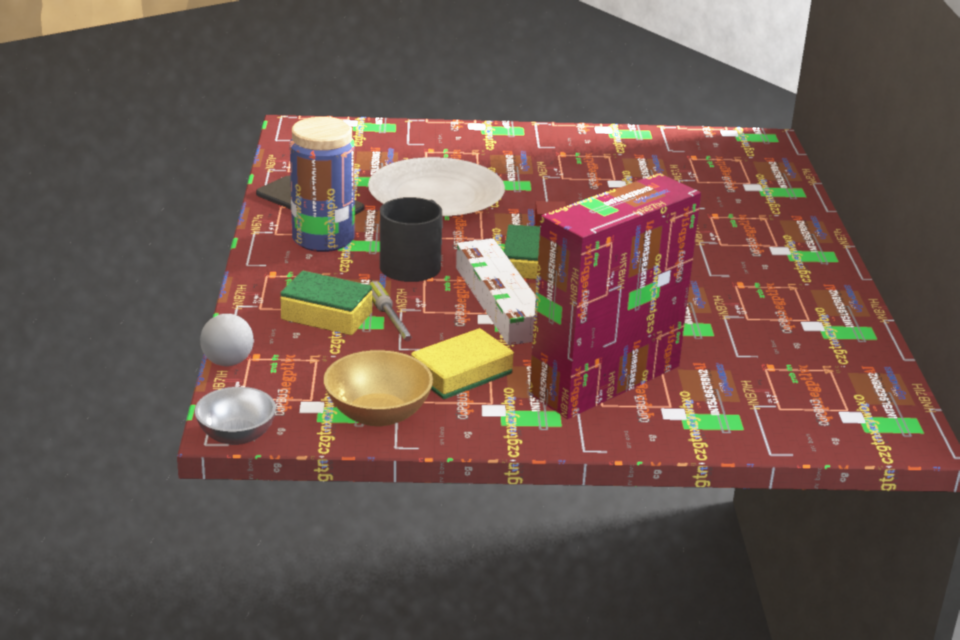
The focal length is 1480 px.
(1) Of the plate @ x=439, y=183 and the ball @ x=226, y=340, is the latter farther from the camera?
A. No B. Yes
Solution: A
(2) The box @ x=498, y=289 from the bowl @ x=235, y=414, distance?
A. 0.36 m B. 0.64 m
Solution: A
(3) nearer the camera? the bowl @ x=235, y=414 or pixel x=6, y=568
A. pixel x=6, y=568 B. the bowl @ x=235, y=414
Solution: B
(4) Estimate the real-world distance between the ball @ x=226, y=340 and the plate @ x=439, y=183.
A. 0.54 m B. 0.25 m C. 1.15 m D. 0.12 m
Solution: A
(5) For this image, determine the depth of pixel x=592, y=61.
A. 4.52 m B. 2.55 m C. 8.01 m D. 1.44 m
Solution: A
